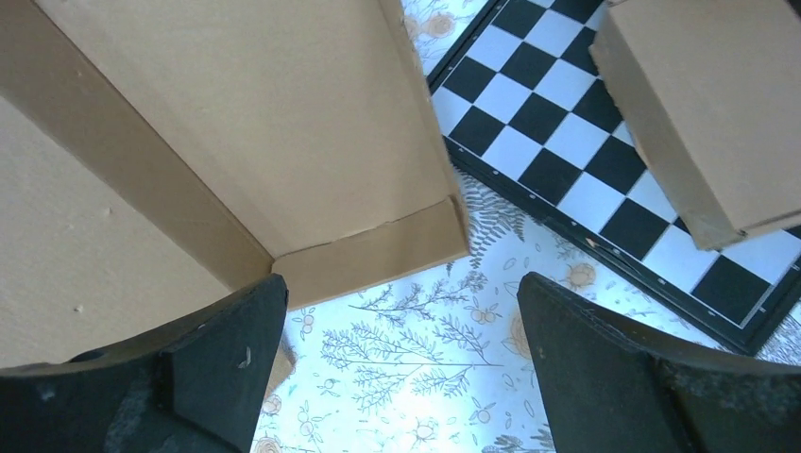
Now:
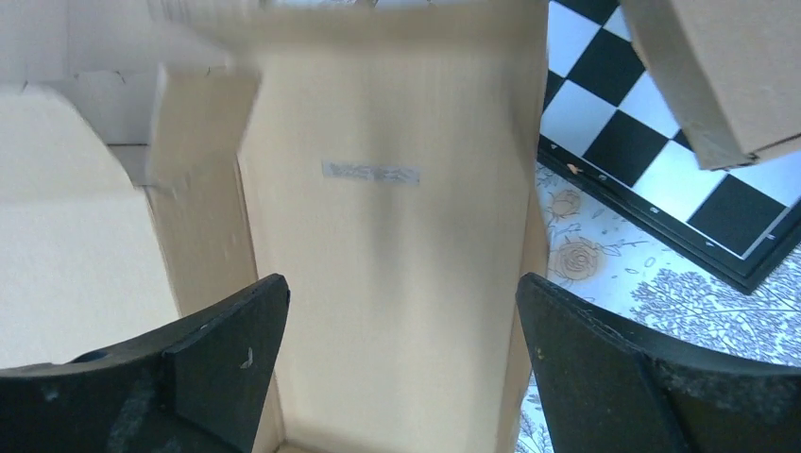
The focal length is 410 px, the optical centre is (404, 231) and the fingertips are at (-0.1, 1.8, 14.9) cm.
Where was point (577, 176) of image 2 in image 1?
[594, 249]
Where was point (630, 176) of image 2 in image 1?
[639, 252]
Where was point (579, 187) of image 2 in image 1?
[596, 259]
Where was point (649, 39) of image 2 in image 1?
[649, 143]
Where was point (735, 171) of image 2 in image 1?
[727, 250]
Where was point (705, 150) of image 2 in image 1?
[700, 232]
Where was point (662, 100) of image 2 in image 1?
[662, 193]
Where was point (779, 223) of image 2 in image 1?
[767, 298]
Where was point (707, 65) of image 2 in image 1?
[699, 162]
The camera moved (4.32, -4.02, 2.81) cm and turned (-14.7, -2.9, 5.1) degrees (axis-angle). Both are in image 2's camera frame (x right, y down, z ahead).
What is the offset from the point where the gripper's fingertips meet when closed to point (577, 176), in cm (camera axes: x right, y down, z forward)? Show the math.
Match in image 1: (594, 249)
Lens distortion: small
Corrected for the turn = (594, 249) rotated by (14.7, 2.9, -5.1) degrees = (622, 123)
Parallax in y = 123 - 176 = -53 px
Pixels from centre = 123 - 231 = -108 px
Depth = (focal length * move down - pixels from centre * move ahead) / parallax = (410 * (-4.02) - (-108) * 2.81) / (-53) = (-1648.2 - (-303.48)) / (-53) = -1344.72 / (-53) = 25.4 cm
Right of the camera = (x - centre x) * depth / focal length = (577 - 404) * 25.4 / 410 = 10.7 cm
Down from the camera = (y - centre y) * depth / focal length = (176 - 231) * 25.4 / 410 = -3.4 cm
Offset = (right, down, depth) - fingertips = (10.7, -3.4, 25.4) - (-0.1, 1.8, 14.9) = (10.8, -5.2, 10.5) cm
Between the fingers? no
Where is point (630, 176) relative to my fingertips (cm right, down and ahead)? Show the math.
Match in image 1: (639, 252)
Lens distortion: small
Corrected for the turn = (639, 252) rotated by (14.7, 2.9, -5.1) degrees = (671, 121)
Parallax in y = 121 - 176 = -55 px
Pixels from centre = 121 - 231 = -110 px
Depth = (focal length * move down - pixels from centre * move ahead) / parallax = (410 * (-4.02) - (-110) * 2.81) / (-55) = (-1648.2 - (-309.1)) / (-55) = -1339.1 / (-55) = 24.3 cm
Right of the camera ≈ 13.5 cm
Down from the camera ≈ -3.3 cm
Offset = (right, down, depth) - fingertips = (13.5, -3.3, 24.3) - (-0.1, 1.8, 14.9) = (13.6, -5.1, 9.4) cm
Between the fingers? no
